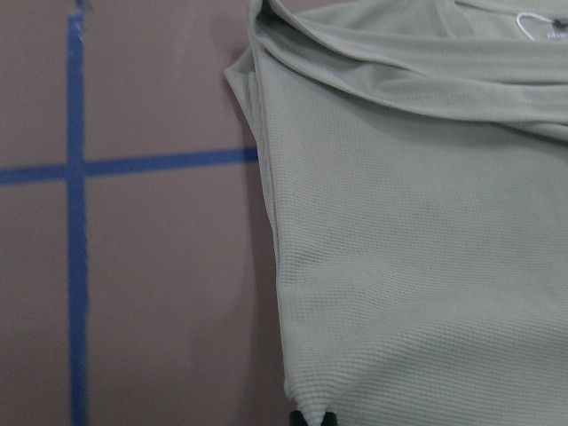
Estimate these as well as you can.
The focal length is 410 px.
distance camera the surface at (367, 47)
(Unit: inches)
Roughly 10.6 in from the viewpoint.
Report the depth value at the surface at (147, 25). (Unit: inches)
Close to 10.2 in.
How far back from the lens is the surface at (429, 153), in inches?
Maybe 10.2 in.
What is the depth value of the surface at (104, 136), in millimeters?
237 mm from the camera.
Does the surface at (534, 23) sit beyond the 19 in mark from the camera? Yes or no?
no
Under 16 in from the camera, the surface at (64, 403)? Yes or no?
yes
